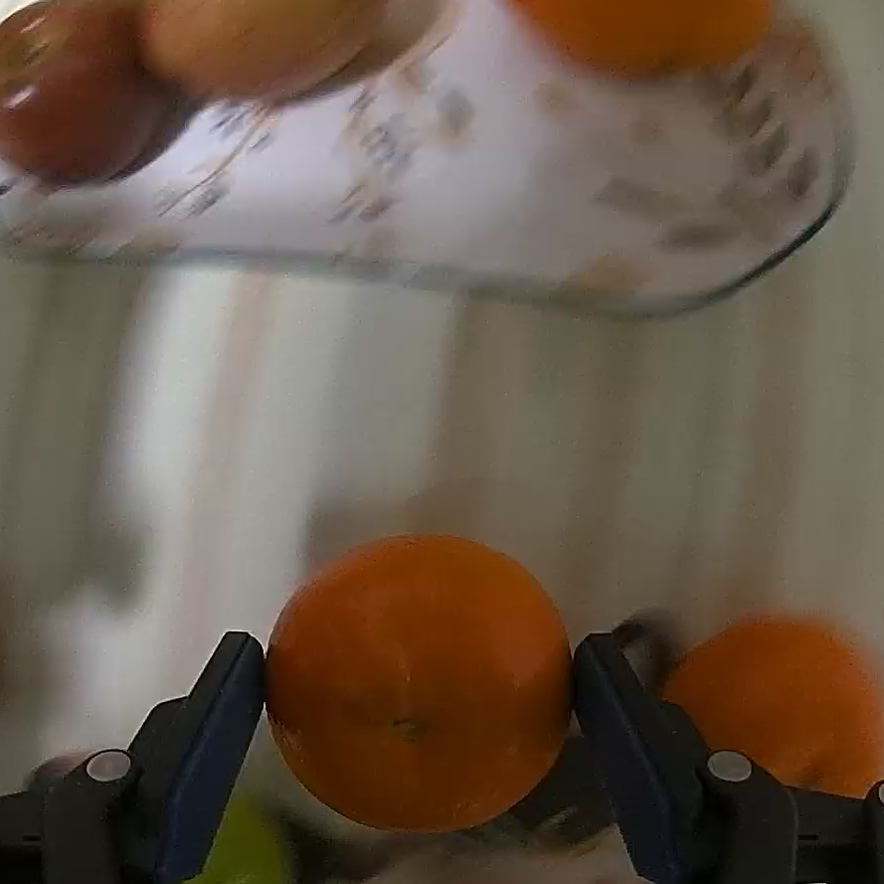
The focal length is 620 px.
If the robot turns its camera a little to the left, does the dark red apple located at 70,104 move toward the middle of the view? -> yes
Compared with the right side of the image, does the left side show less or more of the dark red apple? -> more
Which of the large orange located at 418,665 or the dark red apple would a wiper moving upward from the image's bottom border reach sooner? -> the large orange
